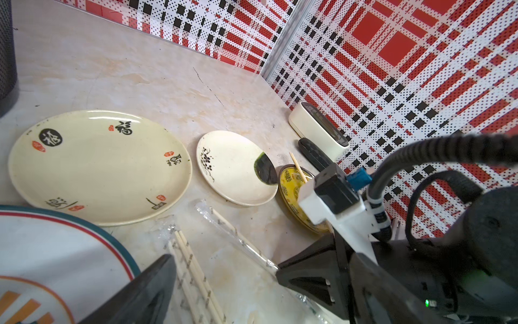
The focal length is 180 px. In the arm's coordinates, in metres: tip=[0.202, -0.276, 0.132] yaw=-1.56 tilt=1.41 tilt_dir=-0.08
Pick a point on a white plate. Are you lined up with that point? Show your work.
White plate: pixel (99, 165)
Going straight down, the gripper lands at: (189, 322)
Error right in the image ≈ -0.136 m
Error up in the image ≈ 0.107 m
Image right, in the arm's axes = (cos(yaw), sin(yaw)) = (cos(-1.56), sin(-1.56)) = (0.011, -1.000)
Image up, in the arm's axes = (-sin(yaw), cos(yaw)) = (1.000, 0.011)
Move = error right × image right + error up × image up = -0.136 × (0.011, -1.000) + 0.107 × (1.000, 0.011) = (0.106, 0.137) m
Goal = tip + move = (0.202, -0.276) + (0.106, 0.137) = (0.308, -0.139) m
Length of the move = √(0.106² + 0.137²) = 0.173 m
Lined up (within 0.02 m)? 0.173 ≥ 0.02, so no
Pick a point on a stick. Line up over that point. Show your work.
Stick: pixel (197, 268)
Going straight down, the gripper lands at: (189, 322)
Error right in the image ≈ -0.006 m, after correcting for the viewing angle (in raw pixels, the point is right of the landing spot)
Error up in the image ≈ 0.040 m
Image right, in the arm's axes = (cos(yaw), sin(yaw)) = (cos(-1.56), sin(-1.56)) = (0.011, -1.000)
Image up, in the arm's axes = (-sin(yaw), cos(yaw)) = (1.000, 0.011)
Move = error right × image right + error up × image up = -0.006 × (0.011, -1.000) + 0.040 × (1.000, 0.011) = (0.040, 0.006) m
Goal = tip + move = (0.202, -0.276) + (0.040, 0.006) = (0.242, -0.270) m
Length of the move = √(0.040² + 0.006²) = 0.040 m
Lined up before moving (within 0.02 m)? 0.040 ≥ 0.02, so no
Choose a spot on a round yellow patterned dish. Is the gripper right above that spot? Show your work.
Round yellow patterned dish: pixel (290, 178)
Going straight down, the gripper lands at: (189, 322)
Error right in the image ≈ 0.140 m
Error up in the image ≈ 0.243 m
Image right, in the arm's axes = (cos(yaw), sin(yaw)) = (cos(-1.56), sin(-1.56)) = (0.011, -1.000)
Image up, in the arm's axes = (-sin(yaw), cos(yaw)) = (1.000, 0.011)
Move = error right × image right + error up × image up = 0.140 × (0.011, -1.000) + 0.243 × (1.000, 0.011) = (0.245, -0.137) m
Goal = tip + move = (0.202, -0.276) + (0.245, -0.137) = (0.447, -0.413) m
Length of the move = √(0.245² + (-0.137)²) = 0.281 m
Lined up (within 0.02 m)? 0.281 ≥ 0.02, so no
